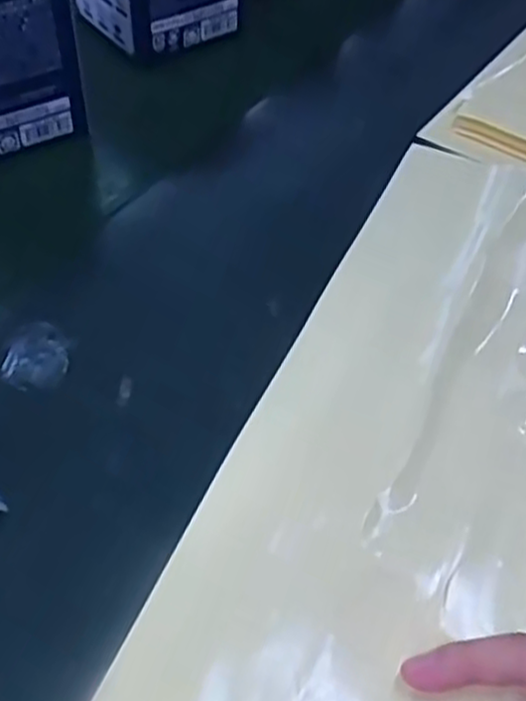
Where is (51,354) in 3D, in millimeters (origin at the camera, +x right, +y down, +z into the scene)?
(-84, 1, 300)

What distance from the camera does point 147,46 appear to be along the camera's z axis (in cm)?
43.7

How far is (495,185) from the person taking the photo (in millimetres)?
384

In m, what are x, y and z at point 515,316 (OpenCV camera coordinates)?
(0.109, -0.015, 0.325)

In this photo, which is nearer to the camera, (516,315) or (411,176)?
(516,315)

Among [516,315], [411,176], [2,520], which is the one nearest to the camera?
[2,520]

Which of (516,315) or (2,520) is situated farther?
(516,315)

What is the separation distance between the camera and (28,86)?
36.0 centimetres

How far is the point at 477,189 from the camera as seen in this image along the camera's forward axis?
402 mm

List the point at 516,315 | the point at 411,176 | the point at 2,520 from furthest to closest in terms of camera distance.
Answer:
the point at 411,176
the point at 516,315
the point at 2,520

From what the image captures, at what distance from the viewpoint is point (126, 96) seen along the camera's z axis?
468 millimetres

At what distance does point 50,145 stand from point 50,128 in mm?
11

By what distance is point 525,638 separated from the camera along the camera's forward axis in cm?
22.4

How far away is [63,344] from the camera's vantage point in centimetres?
30.2

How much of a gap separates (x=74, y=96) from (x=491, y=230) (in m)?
0.22

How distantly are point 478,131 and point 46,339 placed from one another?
250 mm

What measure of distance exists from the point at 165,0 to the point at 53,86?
0.10 m

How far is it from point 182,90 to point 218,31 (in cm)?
4.4

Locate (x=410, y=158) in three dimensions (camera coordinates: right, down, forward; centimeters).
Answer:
(8.1, -10.6, 40.6)

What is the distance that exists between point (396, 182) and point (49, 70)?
19.5 cm

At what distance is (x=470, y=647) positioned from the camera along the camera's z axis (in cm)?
22.6

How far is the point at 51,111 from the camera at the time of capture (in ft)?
1.23
